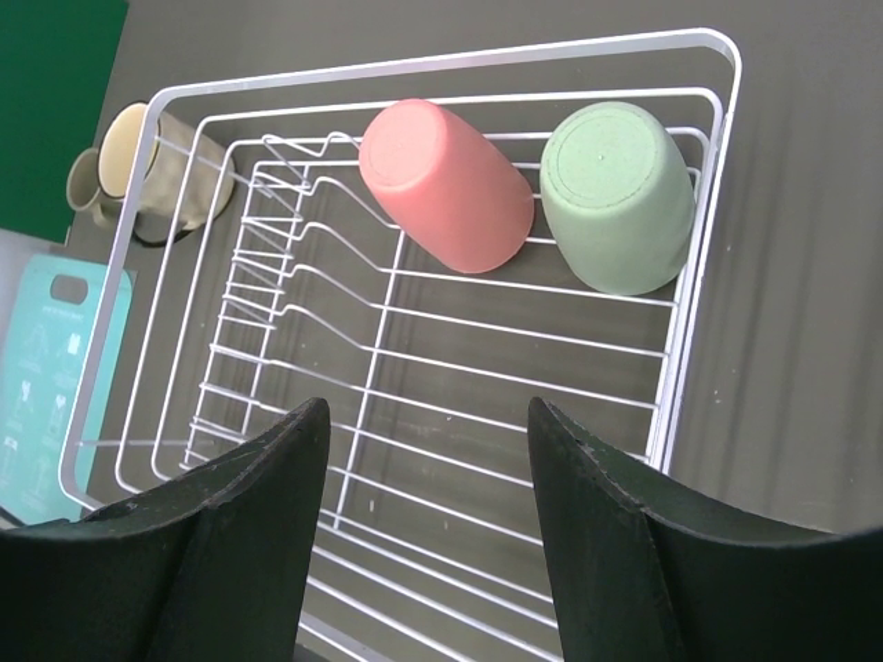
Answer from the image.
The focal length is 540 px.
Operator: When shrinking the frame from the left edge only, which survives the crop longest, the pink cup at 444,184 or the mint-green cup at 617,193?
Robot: The mint-green cup.
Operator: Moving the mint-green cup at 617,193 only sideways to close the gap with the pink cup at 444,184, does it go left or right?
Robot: Left.
